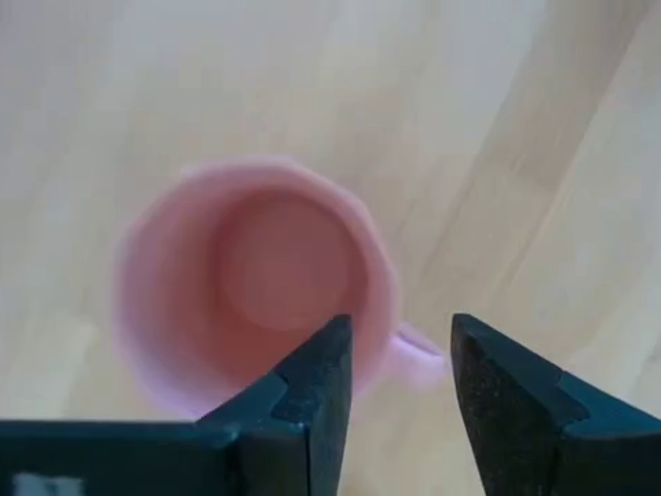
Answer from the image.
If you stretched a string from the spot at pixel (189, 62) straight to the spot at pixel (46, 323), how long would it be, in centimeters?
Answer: 14.7 centimeters
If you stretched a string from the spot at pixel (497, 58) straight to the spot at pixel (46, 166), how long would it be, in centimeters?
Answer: 22.8 centimeters
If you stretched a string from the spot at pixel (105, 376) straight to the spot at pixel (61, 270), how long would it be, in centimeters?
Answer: 5.8 centimeters
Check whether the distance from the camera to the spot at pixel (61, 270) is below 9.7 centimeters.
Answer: No
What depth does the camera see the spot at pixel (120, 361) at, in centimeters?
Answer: 23.3 centimeters
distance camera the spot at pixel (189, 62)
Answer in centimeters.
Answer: 21.8 centimeters
